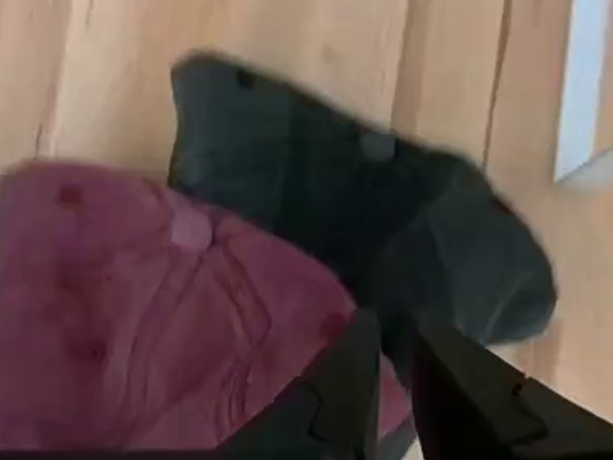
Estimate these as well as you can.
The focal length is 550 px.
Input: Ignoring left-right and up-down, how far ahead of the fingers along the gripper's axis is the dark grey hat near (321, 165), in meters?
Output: 0.122
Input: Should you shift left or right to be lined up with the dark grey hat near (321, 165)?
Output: left
